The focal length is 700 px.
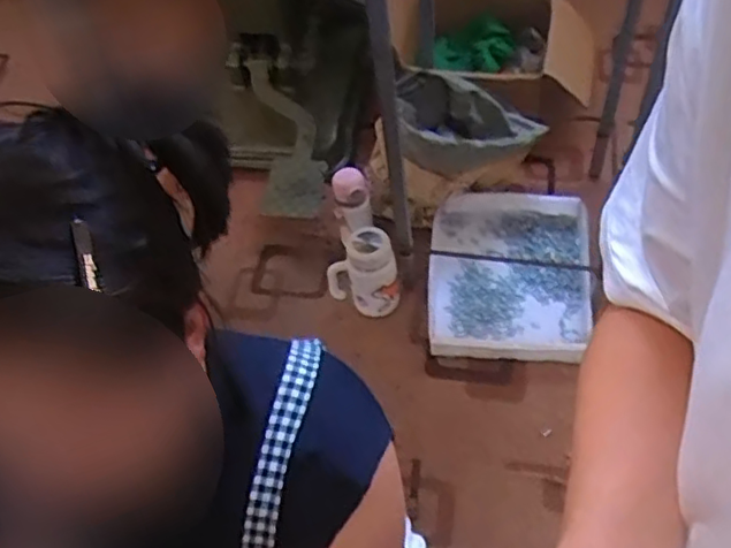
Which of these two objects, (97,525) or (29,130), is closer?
(29,130)

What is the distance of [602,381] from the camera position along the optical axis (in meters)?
0.350

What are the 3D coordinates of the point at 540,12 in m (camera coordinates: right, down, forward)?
(0.488, -0.730, 1.945)

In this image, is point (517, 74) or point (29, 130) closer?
point (29, 130)

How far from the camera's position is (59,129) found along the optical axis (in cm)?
38.1

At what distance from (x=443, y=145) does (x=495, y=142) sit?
112 mm

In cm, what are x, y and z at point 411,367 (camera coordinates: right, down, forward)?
(9.4, 19.2, 142.7)

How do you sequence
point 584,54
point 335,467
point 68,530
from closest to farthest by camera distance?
point 68,530 < point 335,467 < point 584,54

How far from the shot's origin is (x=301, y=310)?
1.496 metres

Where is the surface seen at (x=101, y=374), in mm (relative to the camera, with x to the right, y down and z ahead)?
(-159, 61, 423)

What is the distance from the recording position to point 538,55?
1678mm

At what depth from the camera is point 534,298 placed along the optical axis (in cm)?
146.0

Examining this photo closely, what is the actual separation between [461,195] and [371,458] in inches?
41.70

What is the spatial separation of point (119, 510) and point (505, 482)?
37.35 inches

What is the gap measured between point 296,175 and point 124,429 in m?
1.193

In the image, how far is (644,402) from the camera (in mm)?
328

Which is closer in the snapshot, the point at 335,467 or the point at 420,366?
the point at 335,467

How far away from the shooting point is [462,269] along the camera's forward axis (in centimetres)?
151.2

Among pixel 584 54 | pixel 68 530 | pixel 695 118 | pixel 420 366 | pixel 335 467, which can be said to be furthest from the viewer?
pixel 584 54

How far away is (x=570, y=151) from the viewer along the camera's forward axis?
1610mm

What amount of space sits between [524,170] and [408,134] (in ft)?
1.074

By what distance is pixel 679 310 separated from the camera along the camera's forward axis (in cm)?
32.5

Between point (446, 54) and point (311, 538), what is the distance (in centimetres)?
146.3
